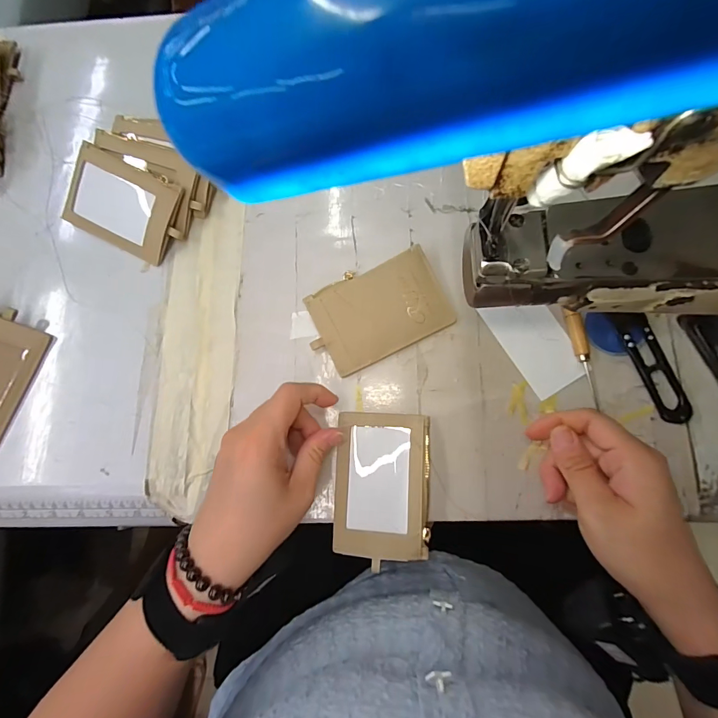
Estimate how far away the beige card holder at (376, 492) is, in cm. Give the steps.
Opposite edges: (383, 413), (377, 571)
Actual span ≈ 12.7 cm
Span in pixels = √((383 − 377)² + (571 − 413)²) = 158 px
Focal length ≈ 390 px
Depth = focal length × actual span / span in pixels = 390 × 12.7 / 158 = 31.3 cm
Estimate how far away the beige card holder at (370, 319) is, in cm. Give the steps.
Opposite edges: (311, 347), (439, 282)
Actual span ≈ 12.1 cm
Span in pixels = √((439 − 311)² + (347 − 282)²) = 144 px
Depth = focal length × actual span / span in pixels = 390 × 12.1 / 144 = 32.8 cm
